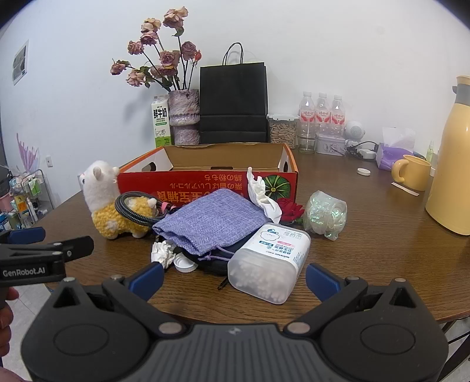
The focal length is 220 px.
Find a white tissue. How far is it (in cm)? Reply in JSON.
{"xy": [162, 254], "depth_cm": 24.2}
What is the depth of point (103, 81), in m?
0.870
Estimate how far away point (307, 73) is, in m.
0.705
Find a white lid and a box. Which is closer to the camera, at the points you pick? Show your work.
White lid: at (183, 264), depth ≈ 24.6 cm
Box: at (178, 175), depth ≈ 34.7 cm
Comparison: 24.6 < 34.7
Closer: white lid
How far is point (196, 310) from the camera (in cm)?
20.0
